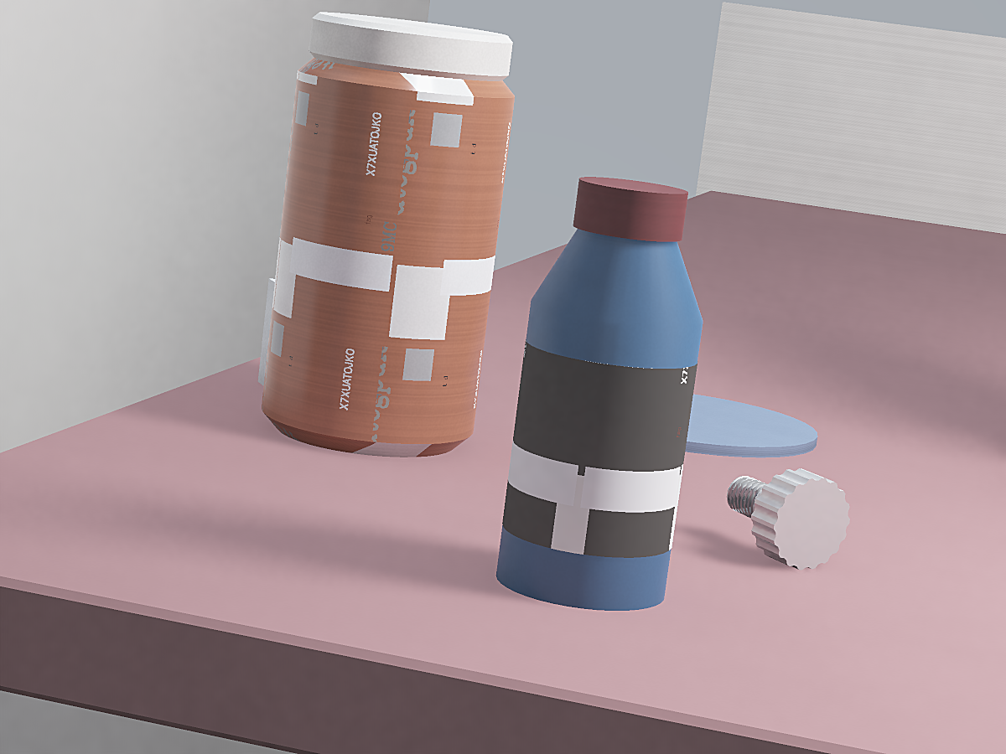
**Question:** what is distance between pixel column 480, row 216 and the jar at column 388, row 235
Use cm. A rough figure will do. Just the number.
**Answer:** 3

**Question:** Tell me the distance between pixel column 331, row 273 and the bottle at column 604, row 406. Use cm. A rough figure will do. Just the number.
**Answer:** 18

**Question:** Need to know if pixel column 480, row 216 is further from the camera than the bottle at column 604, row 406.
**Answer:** yep

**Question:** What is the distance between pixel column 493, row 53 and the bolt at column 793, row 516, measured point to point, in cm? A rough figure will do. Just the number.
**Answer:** 19

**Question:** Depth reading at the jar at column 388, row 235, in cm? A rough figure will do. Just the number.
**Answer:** 78

